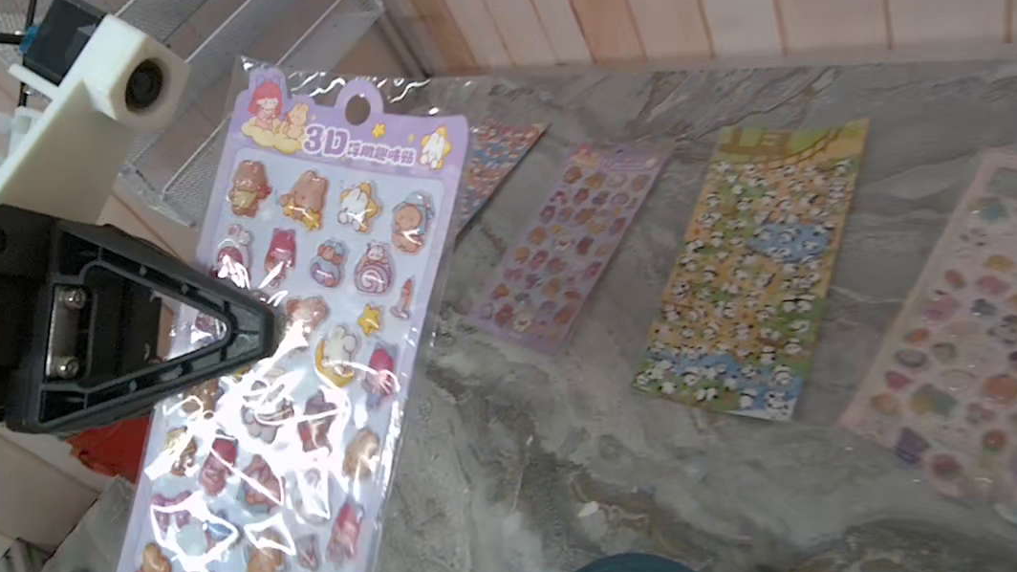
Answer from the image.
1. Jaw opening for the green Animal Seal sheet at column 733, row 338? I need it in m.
That'd be about 0.097 m.
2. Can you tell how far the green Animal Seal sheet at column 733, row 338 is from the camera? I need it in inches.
About 15.9 in.
